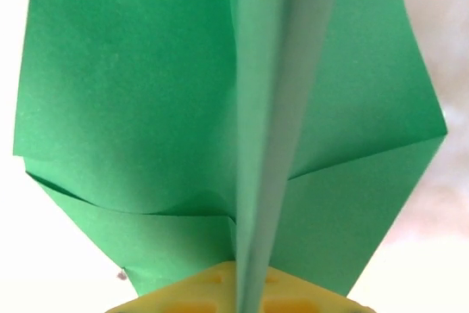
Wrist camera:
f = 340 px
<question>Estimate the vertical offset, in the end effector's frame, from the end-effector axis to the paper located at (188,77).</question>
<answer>up 0.051 metres</answer>
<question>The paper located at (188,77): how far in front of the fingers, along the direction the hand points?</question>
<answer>0.018 metres</answer>
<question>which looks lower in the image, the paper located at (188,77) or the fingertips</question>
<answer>the fingertips</answer>
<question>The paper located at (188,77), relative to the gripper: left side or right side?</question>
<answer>left</answer>
